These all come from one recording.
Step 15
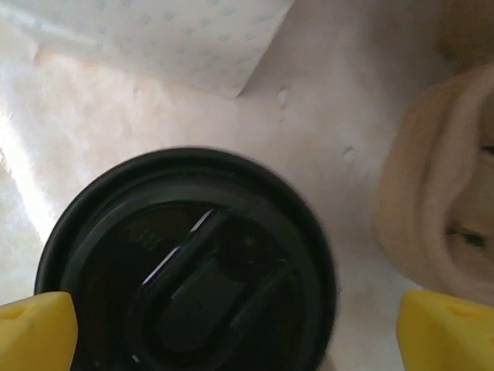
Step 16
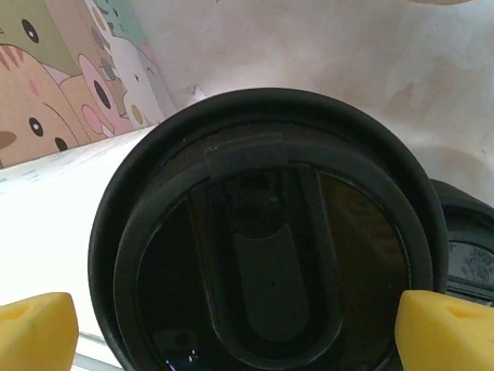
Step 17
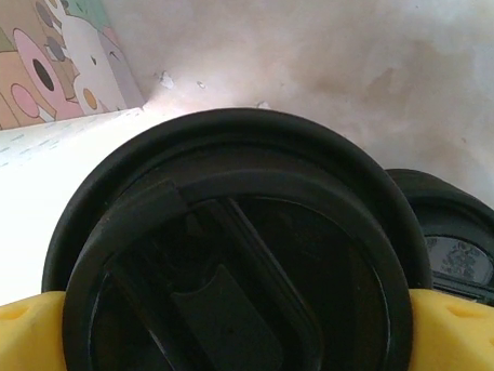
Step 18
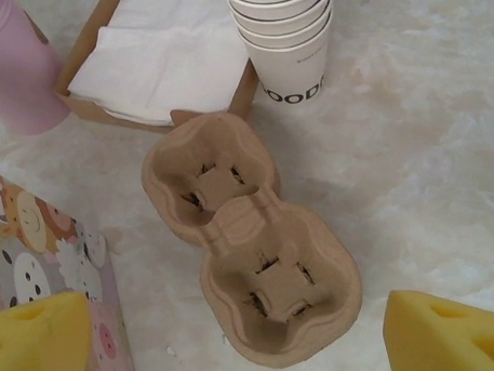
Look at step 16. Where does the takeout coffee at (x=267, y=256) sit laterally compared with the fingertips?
7 mm to the right
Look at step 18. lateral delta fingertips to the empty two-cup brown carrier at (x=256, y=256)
18 mm to the right
